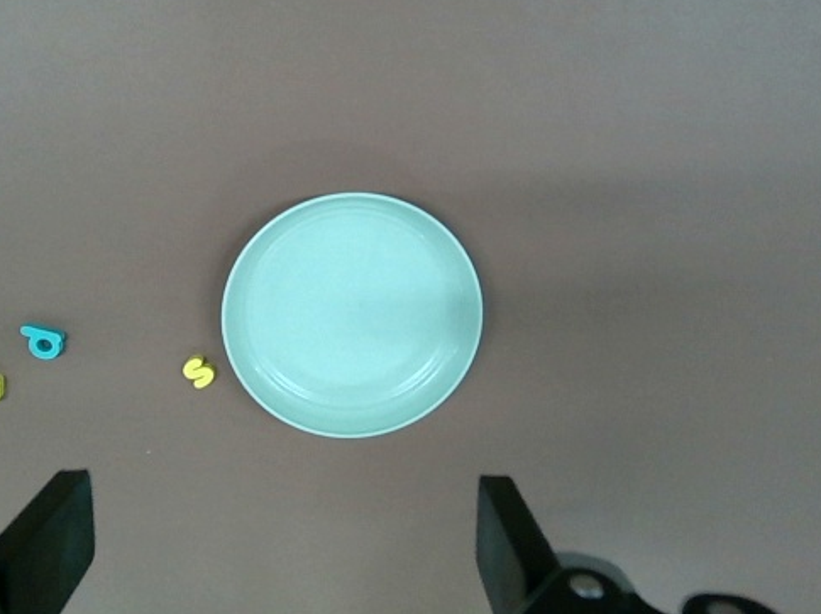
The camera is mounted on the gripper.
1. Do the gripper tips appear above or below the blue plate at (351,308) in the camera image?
Below.
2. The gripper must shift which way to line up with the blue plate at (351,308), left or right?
Right.
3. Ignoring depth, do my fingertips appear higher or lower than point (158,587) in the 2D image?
Higher.
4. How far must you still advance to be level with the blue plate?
34.6 cm.
